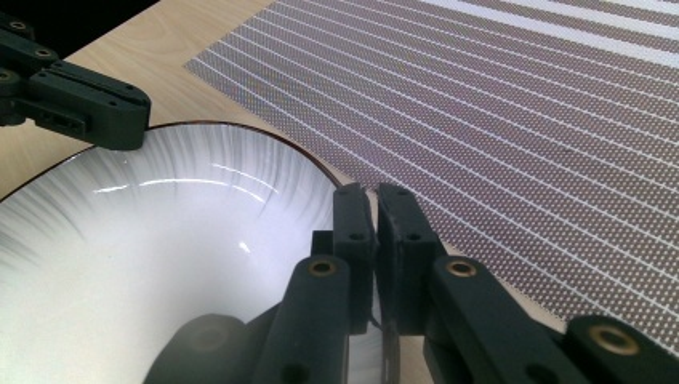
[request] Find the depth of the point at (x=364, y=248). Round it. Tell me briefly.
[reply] In camera coordinates, the point at (x=364, y=248) has a depth of 0.07 meters.
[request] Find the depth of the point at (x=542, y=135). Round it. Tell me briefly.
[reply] In camera coordinates, the point at (x=542, y=135) has a depth of 0.17 meters.
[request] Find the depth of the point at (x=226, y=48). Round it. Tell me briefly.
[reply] In camera coordinates, the point at (x=226, y=48) has a depth of 0.28 meters.
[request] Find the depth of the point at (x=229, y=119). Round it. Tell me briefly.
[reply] In camera coordinates, the point at (x=229, y=119) has a depth of 0.23 meters.
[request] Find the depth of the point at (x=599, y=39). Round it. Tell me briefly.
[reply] In camera coordinates, the point at (x=599, y=39) has a depth of 0.20 meters.
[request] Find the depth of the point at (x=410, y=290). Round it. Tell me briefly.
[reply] In camera coordinates, the point at (x=410, y=290) has a depth of 0.08 meters.
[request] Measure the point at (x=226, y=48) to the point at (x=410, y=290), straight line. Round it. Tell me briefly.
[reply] The real-world distance between the point at (x=226, y=48) and the point at (x=410, y=290) is approximately 0.27 meters.
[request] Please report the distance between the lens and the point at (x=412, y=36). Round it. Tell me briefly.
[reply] In this image, the depth of the point at (x=412, y=36) is roughly 0.24 meters.
